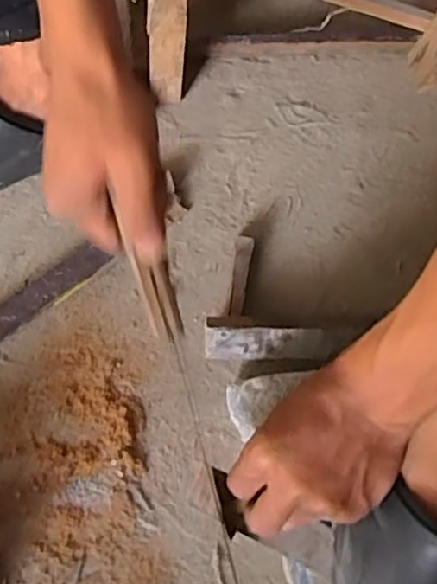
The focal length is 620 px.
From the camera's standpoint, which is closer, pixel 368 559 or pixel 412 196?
pixel 368 559

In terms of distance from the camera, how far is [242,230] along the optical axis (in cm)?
61.1

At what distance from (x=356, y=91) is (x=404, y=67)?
0.061 m

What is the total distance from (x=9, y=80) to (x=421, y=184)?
419 mm

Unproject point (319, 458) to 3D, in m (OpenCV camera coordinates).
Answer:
(0.057, 0.093, 0.382)

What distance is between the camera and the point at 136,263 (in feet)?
1.136

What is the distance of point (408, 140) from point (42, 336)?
0.422 metres

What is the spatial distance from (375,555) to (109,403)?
24.7 cm

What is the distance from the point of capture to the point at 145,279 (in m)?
0.351

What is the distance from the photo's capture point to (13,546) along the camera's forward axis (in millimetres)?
520

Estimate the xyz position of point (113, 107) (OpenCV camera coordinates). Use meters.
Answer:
(-0.053, -0.094, 0.302)

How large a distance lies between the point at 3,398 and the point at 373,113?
1.529 ft

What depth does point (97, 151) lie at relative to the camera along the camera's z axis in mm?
300

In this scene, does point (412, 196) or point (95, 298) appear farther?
point (412, 196)

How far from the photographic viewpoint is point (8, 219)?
58.6cm

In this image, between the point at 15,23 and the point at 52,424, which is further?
the point at 52,424

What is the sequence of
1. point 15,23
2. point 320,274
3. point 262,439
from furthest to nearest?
point 320,274, point 15,23, point 262,439

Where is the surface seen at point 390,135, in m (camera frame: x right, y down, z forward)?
(0.180, -0.166, 0.654)

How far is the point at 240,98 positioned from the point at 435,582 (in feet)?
1.517

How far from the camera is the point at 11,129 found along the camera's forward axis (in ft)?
1.680

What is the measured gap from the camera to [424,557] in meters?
0.386

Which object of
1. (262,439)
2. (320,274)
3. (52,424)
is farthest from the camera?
(320,274)

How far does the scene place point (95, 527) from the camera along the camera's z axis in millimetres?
534
